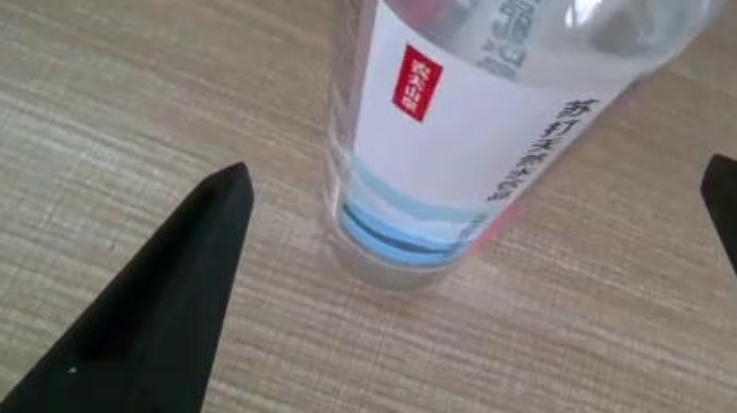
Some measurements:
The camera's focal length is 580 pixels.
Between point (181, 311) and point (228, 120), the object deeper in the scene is point (228, 120).
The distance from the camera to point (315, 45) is 10 in.
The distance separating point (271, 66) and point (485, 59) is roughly 7 in.
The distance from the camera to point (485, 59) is 3 in.
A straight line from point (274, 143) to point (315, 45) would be 2 in long.
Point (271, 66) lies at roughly 9 in from the camera.
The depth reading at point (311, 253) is 9 in.
